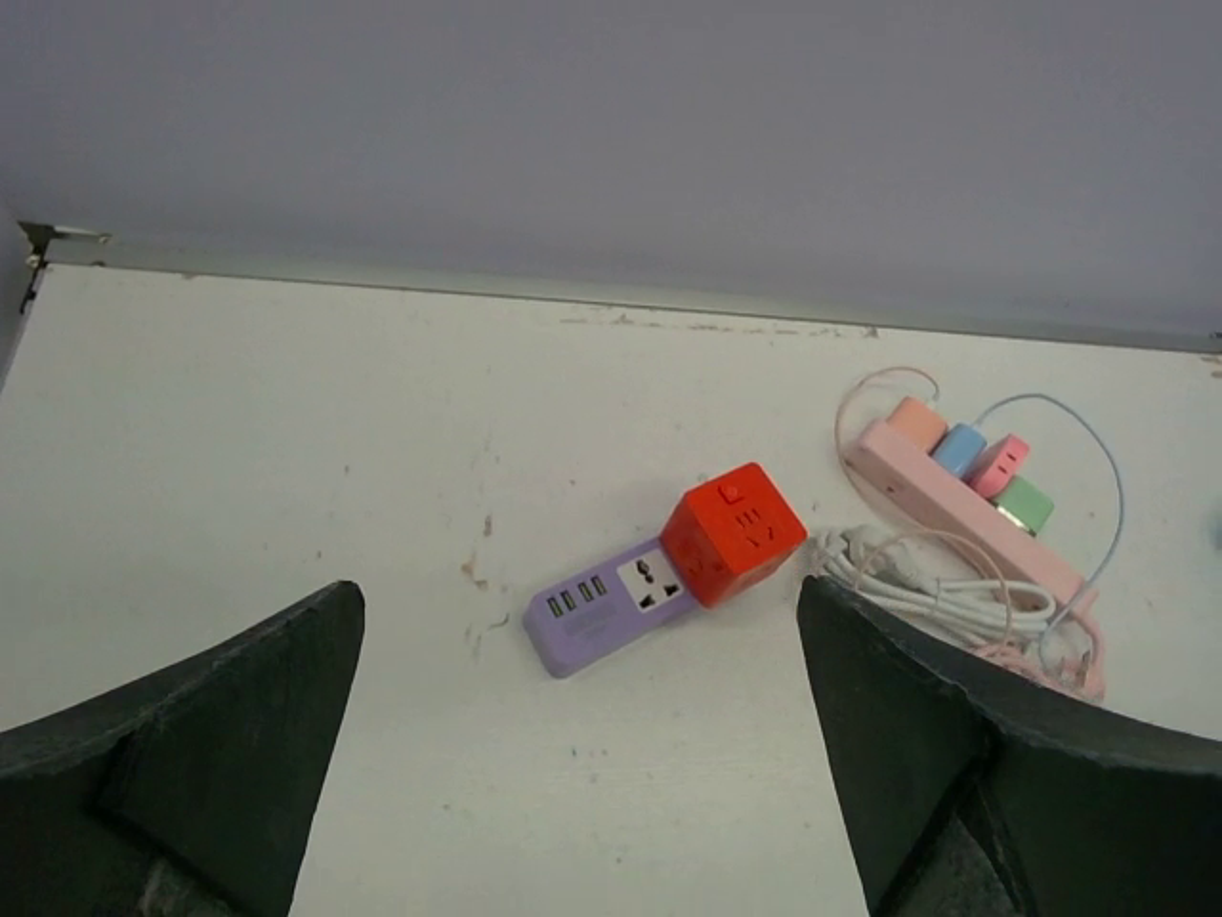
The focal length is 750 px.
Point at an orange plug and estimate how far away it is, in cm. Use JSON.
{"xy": [732, 530], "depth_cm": 43.4}
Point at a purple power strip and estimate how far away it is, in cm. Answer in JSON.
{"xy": [613, 602], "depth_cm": 45.9}
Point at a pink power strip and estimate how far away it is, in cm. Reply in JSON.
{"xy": [884, 457], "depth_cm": 55.1}
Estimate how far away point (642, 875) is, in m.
0.42
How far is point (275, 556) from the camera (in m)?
0.46
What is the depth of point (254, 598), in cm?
44.3
